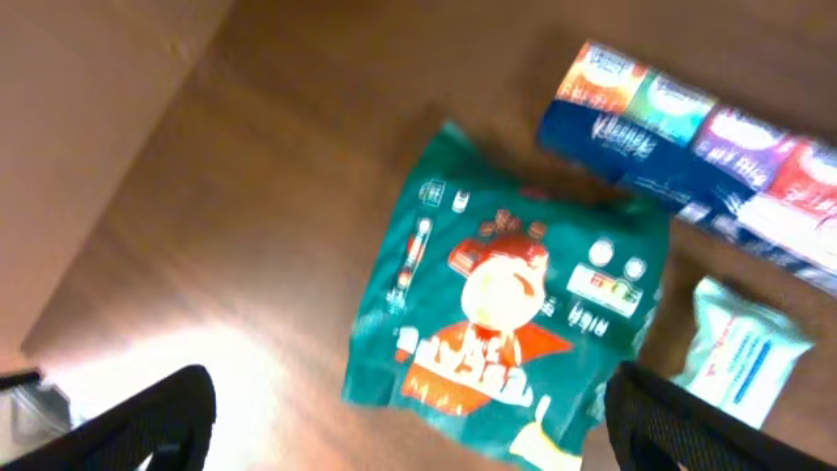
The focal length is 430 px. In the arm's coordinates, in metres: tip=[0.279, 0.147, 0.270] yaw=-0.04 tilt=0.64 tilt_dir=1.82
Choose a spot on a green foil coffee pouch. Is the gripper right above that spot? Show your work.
Green foil coffee pouch: pixel (513, 295)
Spot straight below the gripper: (480, 328)
Error right in the picture ~ 0.023 m
Error up in the picture ~ 0.024 m
Picture right, in the arm's axes = (cos(yaw), sin(yaw)) = (cos(-0.04), sin(-0.04)) = (0.999, -0.040)
Picture up, in the arm's axes = (-sin(yaw), cos(yaw)) = (0.040, 0.999)
Move = error right * picture right + error up * picture up = 0.023 * (0.999, -0.040) + 0.024 * (0.040, 0.999) = (0.024, 0.023) m
Target = tip + move = (0.279, 0.147) + (0.024, 0.023) = (0.303, 0.170) m
Distance to move = sqrt(0.024**2 + 0.023**2) = 0.033 m
Lined up (within 0.02 m)? 0.033 >= 0.02, so no
